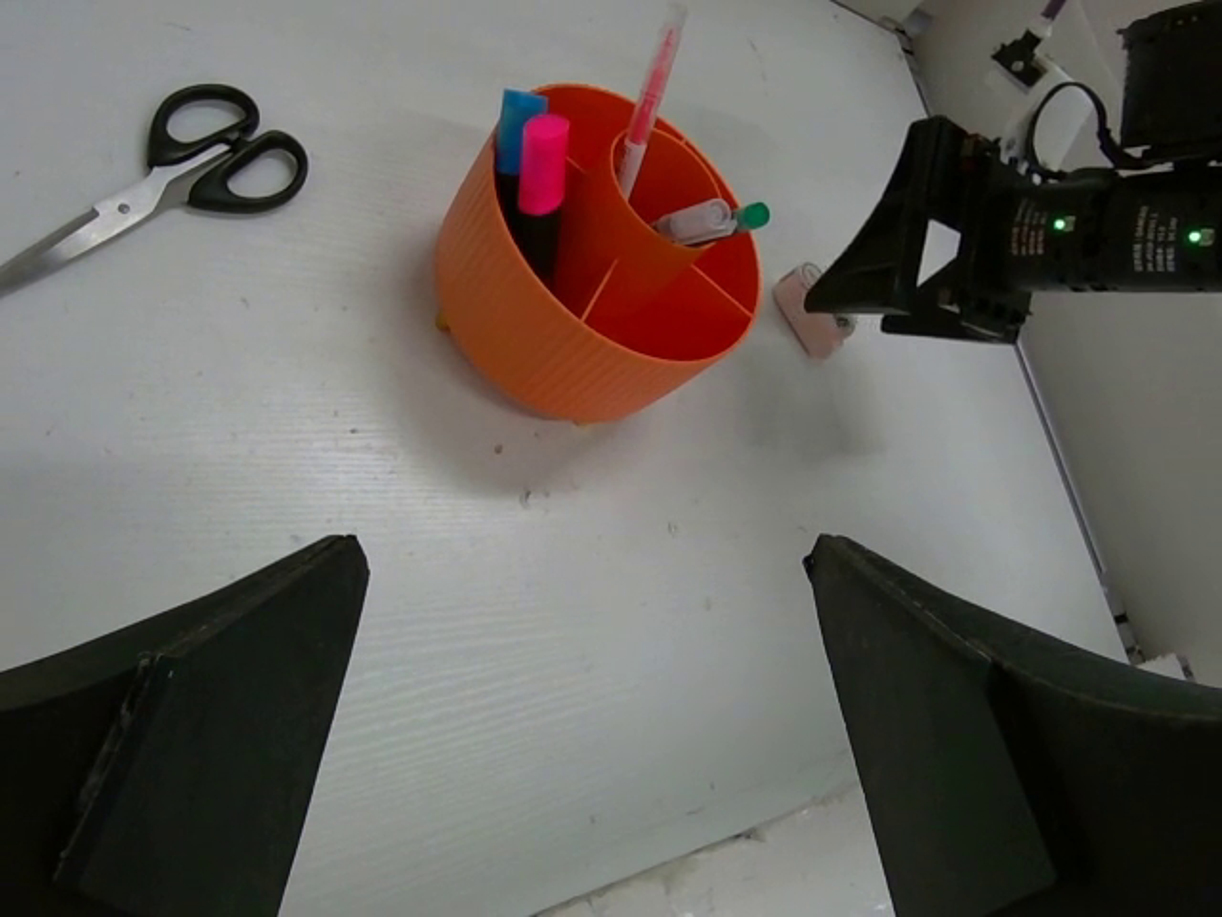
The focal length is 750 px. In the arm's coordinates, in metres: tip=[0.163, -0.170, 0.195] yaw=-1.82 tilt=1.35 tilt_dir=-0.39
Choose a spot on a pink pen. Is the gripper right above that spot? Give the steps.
Pink pen: at (669, 42)
Spot straight below the gripper: (350, 680)
Gap right in the picture ≈ 0.054 m
Gap up in the picture ≈ 0.229 m
Picture right, in the arm's axes = (cos(yaw), sin(yaw)) = (cos(-1.82), sin(-1.82)) = (-0.247, -0.969)
Picture up, in the arm's axes = (-sin(yaw), cos(yaw)) = (0.969, -0.247)
Move = gap right × picture right + gap up × picture up = 0.054 × (-0.247, -0.969) + 0.229 × (0.969, -0.247) = (0.209, -0.109) m
Target = tip + move = (0.163, -0.170) + (0.209, -0.109) = (0.372, -0.279) m
Distance to move = √(0.209² + (-0.109)²) = 0.236 m
Lined up (within 0.02 m)? 0.236 ≥ 0.02, so no
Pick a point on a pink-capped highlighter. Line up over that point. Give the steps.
Pink-capped highlighter: at (545, 138)
Spot straight below the gripper: (350, 680)
Gap right in the picture ≈ 0.019 m
Gap up in the picture ≈ 0.190 m
Picture right, in the arm's axes = (cos(yaw), sin(yaw)) = (cos(-1.82), sin(-1.82)) = (-0.247, -0.969)
Picture up, in the arm's axes = (-sin(yaw), cos(yaw)) = (0.969, -0.247)
Move = gap right × picture right + gap up × picture up = 0.019 × (-0.247, -0.969) + 0.190 × (0.969, -0.247) = (0.179, -0.065) m
Target = tip + move = (0.163, -0.170) + (0.179, -0.065) = (0.342, -0.235) m
Distance to move = √(0.179² + (-0.065)²) = 0.190 m
Lined up before moving (within 0.02 m)? 0.190 ≥ 0.02, so no
